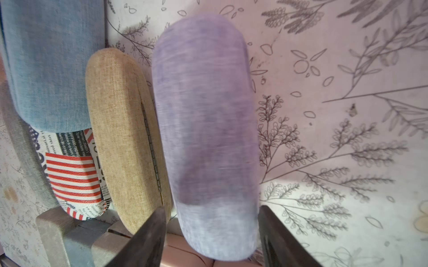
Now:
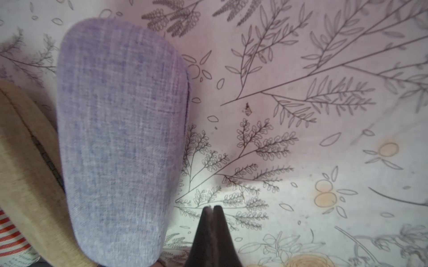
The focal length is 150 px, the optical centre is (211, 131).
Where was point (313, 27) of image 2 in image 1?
out of view
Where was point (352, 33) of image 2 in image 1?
out of view
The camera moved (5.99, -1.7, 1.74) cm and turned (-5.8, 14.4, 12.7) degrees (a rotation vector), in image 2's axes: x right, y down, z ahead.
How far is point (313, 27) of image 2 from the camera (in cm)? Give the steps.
Match in image 1: out of view, so can't triangulate
Estimated depth ≈ 7.8 cm
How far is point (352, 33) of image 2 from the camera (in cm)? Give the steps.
Match in image 1: out of view, so can't triangulate
Estimated depth ≈ 7.8 cm
